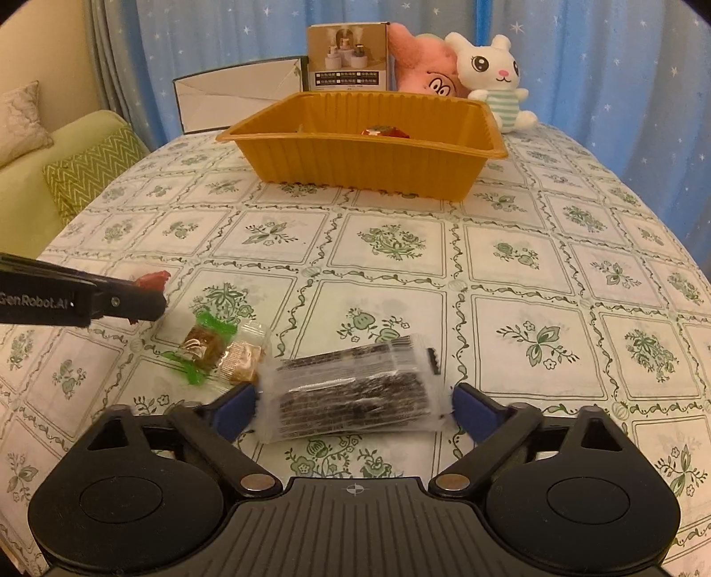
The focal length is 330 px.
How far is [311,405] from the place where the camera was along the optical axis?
142mm

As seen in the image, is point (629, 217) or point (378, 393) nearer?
point (378, 393)

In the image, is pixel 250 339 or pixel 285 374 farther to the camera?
pixel 250 339

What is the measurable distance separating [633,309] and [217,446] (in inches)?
11.14

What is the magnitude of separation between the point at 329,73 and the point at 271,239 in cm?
40.1

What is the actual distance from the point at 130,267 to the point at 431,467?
0.286 meters

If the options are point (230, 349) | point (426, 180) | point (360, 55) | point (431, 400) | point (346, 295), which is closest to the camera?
point (431, 400)

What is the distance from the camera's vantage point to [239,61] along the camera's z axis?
2.554ft

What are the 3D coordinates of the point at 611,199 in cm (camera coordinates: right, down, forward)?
(33.0, -13.9, 31.6)

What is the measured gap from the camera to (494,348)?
0.591 feet

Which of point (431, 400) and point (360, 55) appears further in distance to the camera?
point (360, 55)

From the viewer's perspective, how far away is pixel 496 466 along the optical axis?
0.062 m

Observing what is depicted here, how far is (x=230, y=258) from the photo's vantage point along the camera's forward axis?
25.1cm

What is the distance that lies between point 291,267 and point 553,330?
187 millimetres

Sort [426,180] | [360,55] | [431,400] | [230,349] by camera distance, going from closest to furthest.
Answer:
[431,400]
[230,349]
[426,180]
[360,55]

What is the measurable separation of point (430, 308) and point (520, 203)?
18.9cm

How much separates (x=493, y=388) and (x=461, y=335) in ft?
0.129

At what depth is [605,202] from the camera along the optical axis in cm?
31.0

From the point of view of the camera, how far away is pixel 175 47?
31.83 inches

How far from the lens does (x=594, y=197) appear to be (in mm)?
316

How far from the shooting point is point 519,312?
0.653 ft

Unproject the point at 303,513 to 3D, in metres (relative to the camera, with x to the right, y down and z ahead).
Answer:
(-0.009, 0.035, 0.049)

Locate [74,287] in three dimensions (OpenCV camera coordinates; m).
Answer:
(-0.118, -0.008, 0.103)
